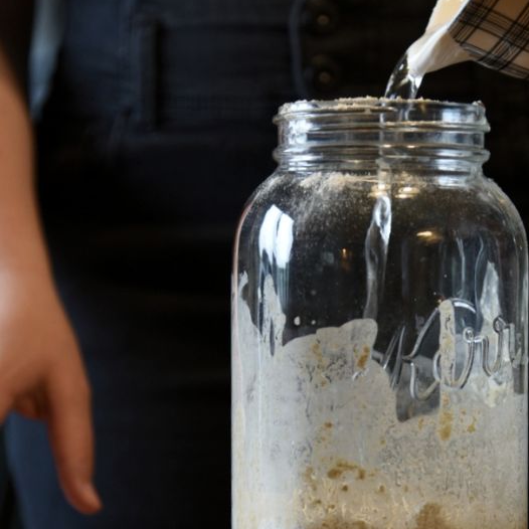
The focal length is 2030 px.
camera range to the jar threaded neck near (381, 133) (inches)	31.5
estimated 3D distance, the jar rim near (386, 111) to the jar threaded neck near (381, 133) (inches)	0.4
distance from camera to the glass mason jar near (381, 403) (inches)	31.3
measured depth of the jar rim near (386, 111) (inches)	31.4
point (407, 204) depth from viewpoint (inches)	31.5
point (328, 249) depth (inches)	31.5
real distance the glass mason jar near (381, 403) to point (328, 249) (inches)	2.5
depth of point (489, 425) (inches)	31.9
